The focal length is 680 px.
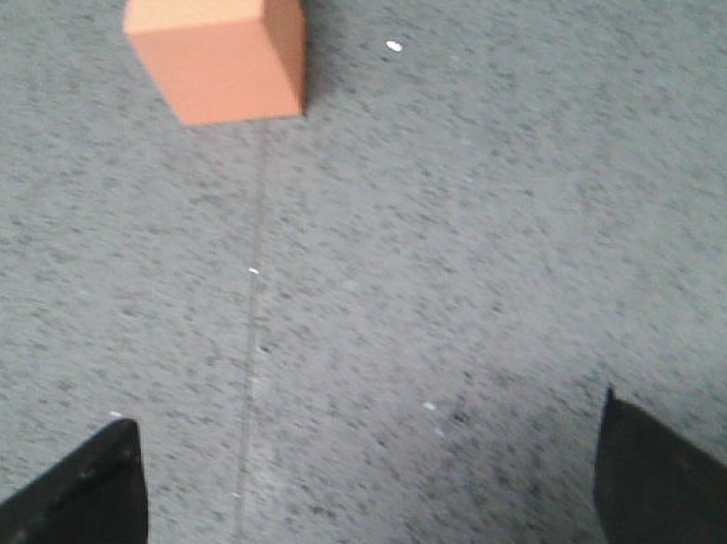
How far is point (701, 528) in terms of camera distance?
8.4cm

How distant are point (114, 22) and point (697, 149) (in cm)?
29.9

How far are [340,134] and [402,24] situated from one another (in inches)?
2.77

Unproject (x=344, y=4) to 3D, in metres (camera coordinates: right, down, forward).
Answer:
(-0.010, -0.138, 0.353)

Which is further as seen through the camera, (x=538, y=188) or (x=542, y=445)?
(x=538, y=188)

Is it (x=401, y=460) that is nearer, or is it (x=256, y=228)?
(x=401, y=460)

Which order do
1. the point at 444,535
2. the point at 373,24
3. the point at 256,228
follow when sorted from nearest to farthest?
the point at 444,535, the point at 256,228, the point at 373,24

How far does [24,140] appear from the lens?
34.4 centimetres

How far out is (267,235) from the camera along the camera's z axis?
11.89 inches

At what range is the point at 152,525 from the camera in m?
0.256

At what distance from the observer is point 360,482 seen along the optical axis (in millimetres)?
253

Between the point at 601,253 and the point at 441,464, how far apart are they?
107 millimetres

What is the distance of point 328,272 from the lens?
290mm

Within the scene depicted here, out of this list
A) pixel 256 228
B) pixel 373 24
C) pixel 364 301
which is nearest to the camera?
pixel 364 301

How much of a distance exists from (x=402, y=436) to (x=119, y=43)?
257 mm

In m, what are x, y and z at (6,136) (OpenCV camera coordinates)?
(-0.181, -0.069, 0.347)

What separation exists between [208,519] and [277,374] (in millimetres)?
59

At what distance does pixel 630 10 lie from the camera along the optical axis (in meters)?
0.326

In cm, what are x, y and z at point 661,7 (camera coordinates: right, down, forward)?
(14.0, -12.4, 32.4)

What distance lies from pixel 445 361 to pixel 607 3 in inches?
7.64

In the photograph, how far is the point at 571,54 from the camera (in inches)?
12.59

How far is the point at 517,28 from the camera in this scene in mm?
330

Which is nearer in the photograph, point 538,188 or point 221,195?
point 538,188
